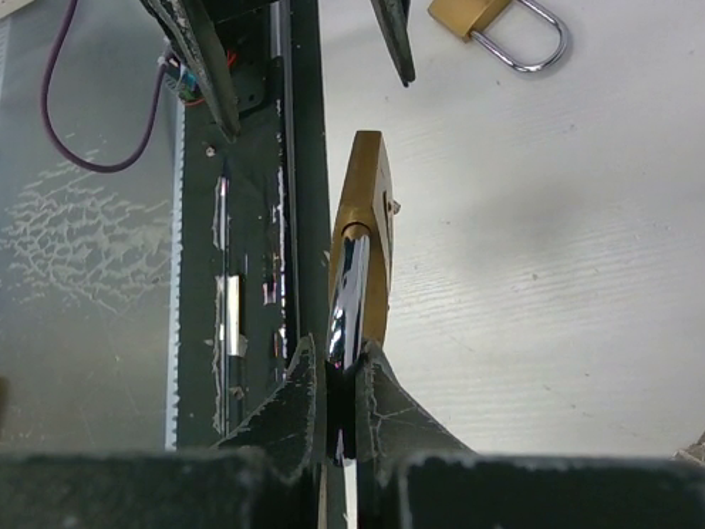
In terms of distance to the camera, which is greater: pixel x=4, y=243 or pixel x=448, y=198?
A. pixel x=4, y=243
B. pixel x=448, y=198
A
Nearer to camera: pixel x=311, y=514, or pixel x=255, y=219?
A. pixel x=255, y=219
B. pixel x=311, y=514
B
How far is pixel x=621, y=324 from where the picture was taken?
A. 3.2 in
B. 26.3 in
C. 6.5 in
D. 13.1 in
D
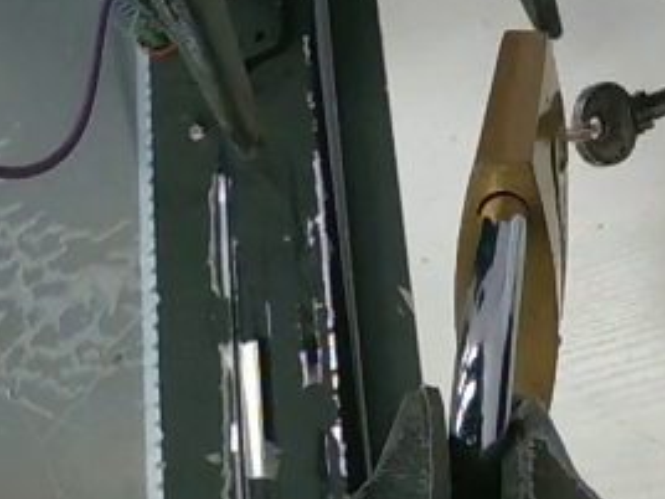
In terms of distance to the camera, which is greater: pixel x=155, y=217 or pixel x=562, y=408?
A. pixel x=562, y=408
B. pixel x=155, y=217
B
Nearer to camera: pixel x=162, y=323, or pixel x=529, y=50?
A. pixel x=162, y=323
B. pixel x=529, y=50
B
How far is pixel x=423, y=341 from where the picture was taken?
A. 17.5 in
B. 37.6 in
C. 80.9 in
A
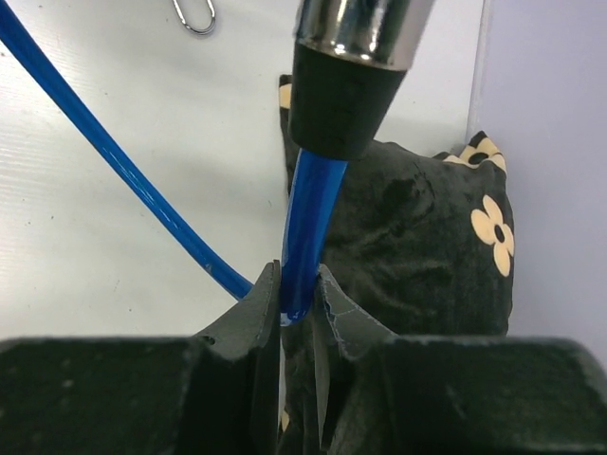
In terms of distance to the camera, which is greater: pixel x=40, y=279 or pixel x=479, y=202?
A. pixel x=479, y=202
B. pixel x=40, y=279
A
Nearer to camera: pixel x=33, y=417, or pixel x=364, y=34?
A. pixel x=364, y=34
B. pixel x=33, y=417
B
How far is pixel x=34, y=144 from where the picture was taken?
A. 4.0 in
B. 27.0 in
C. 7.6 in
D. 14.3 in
D
